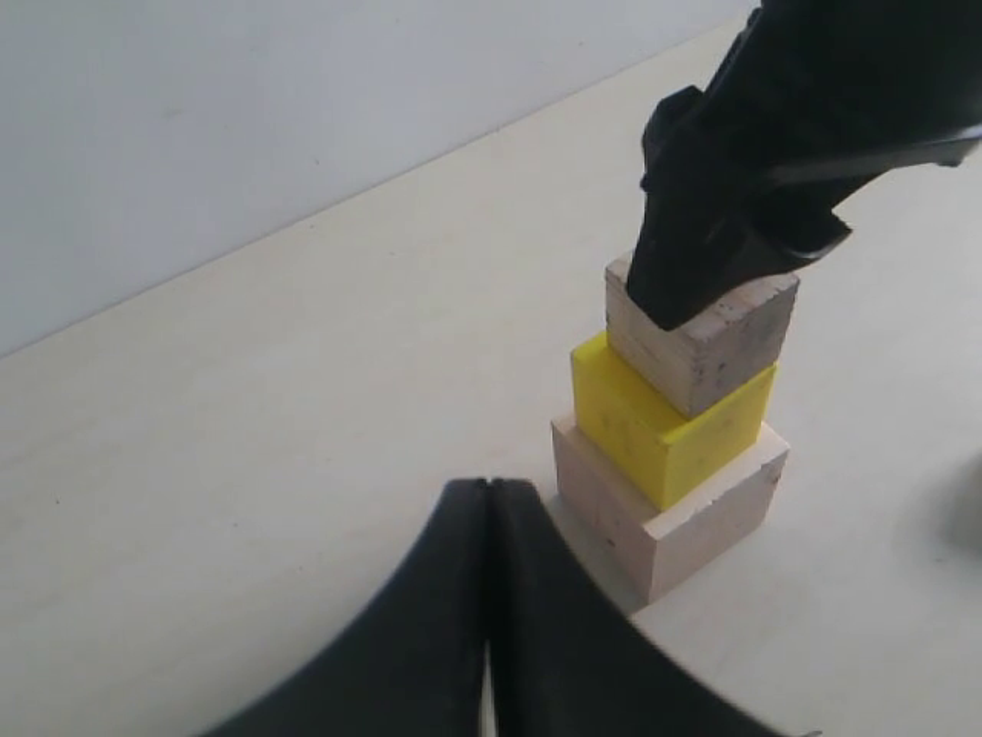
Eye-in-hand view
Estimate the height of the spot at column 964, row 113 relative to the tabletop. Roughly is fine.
288 mm

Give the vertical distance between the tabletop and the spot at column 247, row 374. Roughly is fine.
0 mm

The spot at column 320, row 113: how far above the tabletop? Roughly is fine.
80 mm

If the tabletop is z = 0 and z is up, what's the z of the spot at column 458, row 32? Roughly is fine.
96 mm

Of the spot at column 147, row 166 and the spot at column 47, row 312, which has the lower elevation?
The spot at column 47, row 312

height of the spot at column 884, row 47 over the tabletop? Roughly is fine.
300 mm

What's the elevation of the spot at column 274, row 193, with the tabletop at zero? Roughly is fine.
32 mm

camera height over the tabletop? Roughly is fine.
394 mm

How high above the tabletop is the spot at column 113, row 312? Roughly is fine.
0 mm

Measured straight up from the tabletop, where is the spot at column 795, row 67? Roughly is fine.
291 mm

